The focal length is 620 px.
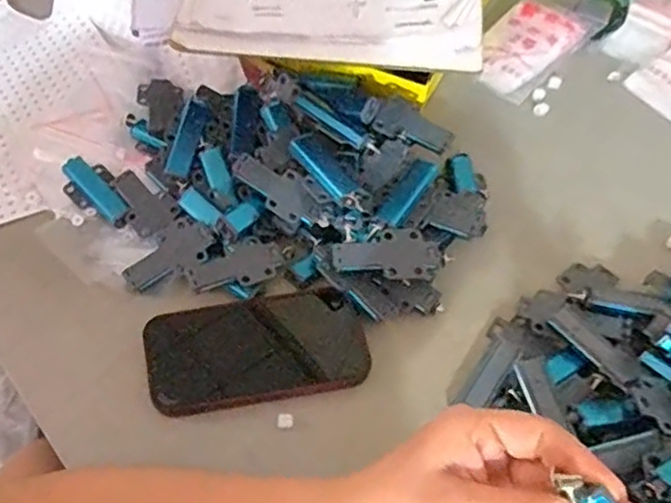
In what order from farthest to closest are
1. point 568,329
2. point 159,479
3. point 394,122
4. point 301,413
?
point 394,122 > point 568,329 > point 301,413 > point 159,479

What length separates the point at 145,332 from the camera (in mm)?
455

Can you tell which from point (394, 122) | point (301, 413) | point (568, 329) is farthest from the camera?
point (394, 122)

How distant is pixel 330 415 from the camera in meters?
0.444

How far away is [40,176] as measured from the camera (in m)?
0.535

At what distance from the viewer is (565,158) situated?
0.615 meters

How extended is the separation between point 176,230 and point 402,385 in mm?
218

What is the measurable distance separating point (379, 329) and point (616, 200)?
0.250 meters

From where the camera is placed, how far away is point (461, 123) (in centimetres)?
62.7

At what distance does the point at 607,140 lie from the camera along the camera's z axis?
633 mm

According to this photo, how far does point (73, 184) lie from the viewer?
0.529 m

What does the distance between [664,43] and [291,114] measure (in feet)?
1.291

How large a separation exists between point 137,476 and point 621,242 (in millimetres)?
438

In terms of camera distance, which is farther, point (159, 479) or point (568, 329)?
point (568, 329)

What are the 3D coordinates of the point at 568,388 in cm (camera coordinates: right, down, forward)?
(15.7, 9.9, 45.8)

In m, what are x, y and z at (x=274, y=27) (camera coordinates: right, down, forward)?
(-0.052, -0.167, 0.499)

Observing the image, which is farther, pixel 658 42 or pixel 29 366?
pixel 658 42

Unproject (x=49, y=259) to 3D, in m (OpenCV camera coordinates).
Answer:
(-0.240, 0.005, 0.486)

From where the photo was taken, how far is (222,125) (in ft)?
1.807

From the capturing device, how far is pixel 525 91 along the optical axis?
659 millimetres

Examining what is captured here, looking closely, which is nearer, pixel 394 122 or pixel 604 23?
pixel 394 122

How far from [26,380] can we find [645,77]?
0.630 m

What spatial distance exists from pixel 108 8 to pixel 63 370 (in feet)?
1.267
